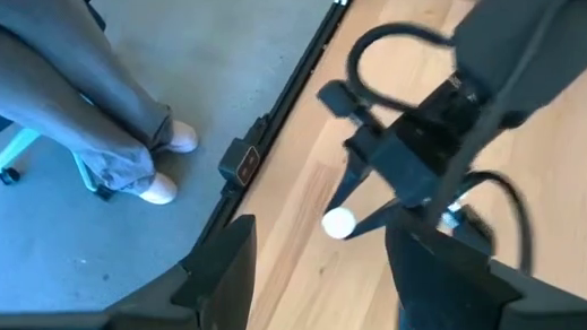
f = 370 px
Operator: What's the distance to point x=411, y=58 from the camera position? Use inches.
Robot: From where the picture was taken, point x=411, y=58 is about 21.3 inches away.
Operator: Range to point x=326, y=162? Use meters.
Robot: From where the picture was taken, point x=326, y=162 is about 0.483 meters away.
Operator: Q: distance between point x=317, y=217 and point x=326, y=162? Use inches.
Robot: The estimated distance from point x=326, y=162 to point x=317, y=217 is 3.0 inches.
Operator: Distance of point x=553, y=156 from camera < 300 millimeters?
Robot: nope
